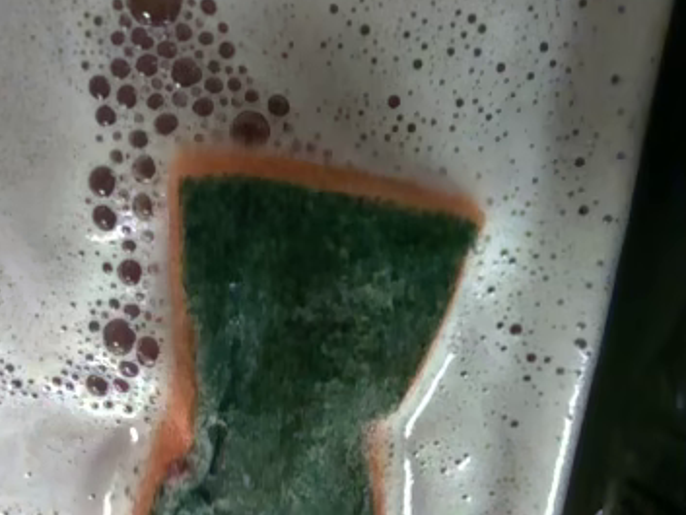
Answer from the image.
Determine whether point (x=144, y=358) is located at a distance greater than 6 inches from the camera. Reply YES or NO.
NO

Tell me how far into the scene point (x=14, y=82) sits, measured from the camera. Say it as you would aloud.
four inches

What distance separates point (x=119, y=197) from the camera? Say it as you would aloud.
five inches

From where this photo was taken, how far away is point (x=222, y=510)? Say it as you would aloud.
five inches

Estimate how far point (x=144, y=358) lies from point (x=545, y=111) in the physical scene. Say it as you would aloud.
four inches

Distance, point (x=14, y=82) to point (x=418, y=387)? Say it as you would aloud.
four inches

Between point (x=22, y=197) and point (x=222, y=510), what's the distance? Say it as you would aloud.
three inches

